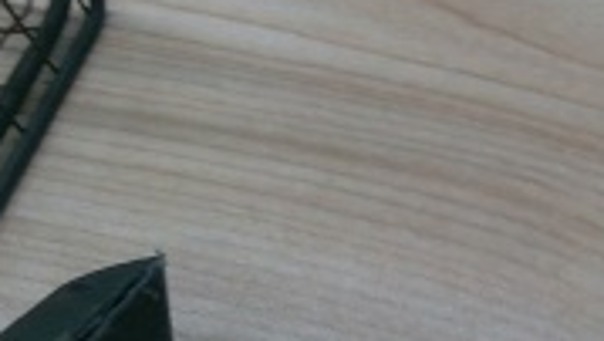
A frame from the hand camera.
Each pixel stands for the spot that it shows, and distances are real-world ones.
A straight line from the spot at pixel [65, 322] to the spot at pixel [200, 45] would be 3 inches long.
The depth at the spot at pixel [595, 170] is 4 inches.
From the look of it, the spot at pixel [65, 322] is 3 inches from the camera.
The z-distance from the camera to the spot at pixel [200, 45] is 5 inches.
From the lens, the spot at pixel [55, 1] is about 5 inches away.
